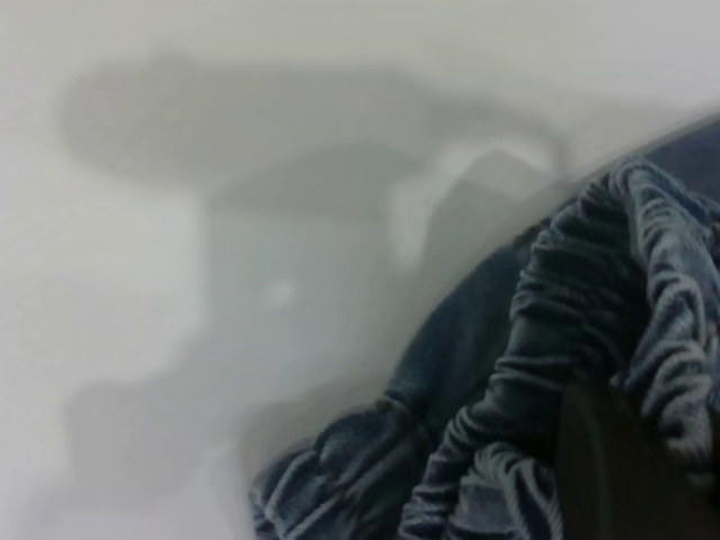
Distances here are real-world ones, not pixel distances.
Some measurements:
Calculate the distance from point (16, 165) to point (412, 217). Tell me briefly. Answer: Roughly 101 mm in a straight line.
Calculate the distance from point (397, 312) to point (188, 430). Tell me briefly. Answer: Roughly 65 mm in a straight line.
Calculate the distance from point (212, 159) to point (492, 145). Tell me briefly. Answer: Roughly 78 mm in a straight line.
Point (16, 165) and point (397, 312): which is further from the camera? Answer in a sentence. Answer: That would be point (397, 312).
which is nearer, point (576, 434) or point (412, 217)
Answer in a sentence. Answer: It's point (576, 434).
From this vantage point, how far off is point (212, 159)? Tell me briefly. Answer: Close to 179 mm.
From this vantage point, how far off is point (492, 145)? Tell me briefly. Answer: Somewhere near 198 mm.
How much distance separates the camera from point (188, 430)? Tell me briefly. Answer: Looks like 183 mm.
